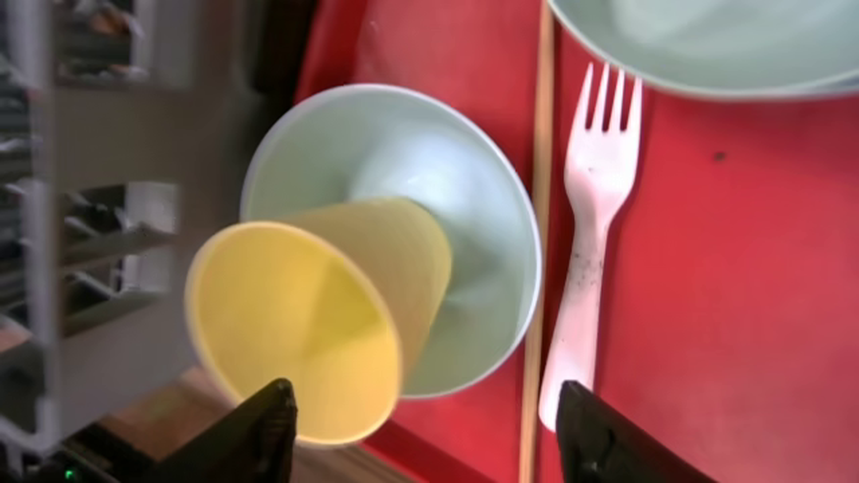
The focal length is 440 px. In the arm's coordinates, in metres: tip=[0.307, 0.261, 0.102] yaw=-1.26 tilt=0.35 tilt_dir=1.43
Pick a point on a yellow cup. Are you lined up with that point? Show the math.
Yellow cup: pixel (275, 289)
Going straight down, the gripper lands at: (497, 265)
Offset right in the picture ≈ -0.069 m
Offset up in the picture ≈ 0.001 m
Picture right, in the arm's axes = (cos(yaw), sin(yaw)) = (cos(-1.26), sin(-1.26)) = (0.306, -0.952)
Picture up, in the arm's axes = (-sin(yaw), cos(yaw)) = (0.952, 0.306)
Move = offset right * picture right + offset up * picture up = -0.069 * (0.306, -0.952) + 0.001 * (0.952, 0.306) = (-0.020, 0.066) m
Target = tip + move = (0.307, 0.261) + (-0.020, 0.066) = (0.287, 0.327) m
Length of the move = sqrt((-0.020)^2 + 0.066^2) = 0.069 m
Lined up (within 0.02 m)? 0.069 >= 0.02, so no
